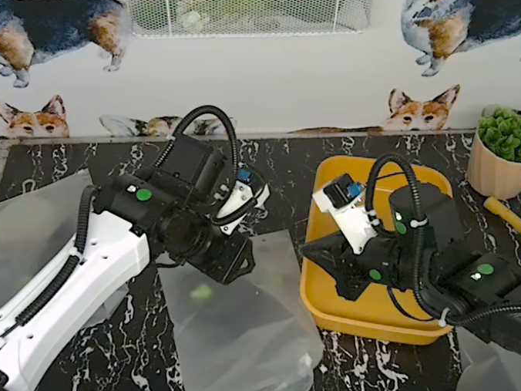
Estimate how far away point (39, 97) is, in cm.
120.1
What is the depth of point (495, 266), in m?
0.601
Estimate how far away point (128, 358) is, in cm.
92.7
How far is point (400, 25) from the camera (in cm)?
109.4
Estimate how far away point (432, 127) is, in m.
1.281
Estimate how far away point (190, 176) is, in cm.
62.4
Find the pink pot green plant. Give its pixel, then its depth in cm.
(509, 150), 105.7 cm
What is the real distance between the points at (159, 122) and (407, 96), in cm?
53.4
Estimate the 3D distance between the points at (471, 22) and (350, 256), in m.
0.630
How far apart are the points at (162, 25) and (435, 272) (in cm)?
56.5
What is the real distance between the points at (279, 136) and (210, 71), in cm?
21.9
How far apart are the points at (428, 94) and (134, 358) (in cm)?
80.0
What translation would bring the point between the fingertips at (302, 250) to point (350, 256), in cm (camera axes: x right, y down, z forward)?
4.8, -0.3, -9.5
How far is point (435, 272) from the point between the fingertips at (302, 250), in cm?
21.9
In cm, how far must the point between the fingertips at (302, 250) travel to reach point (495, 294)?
28.1
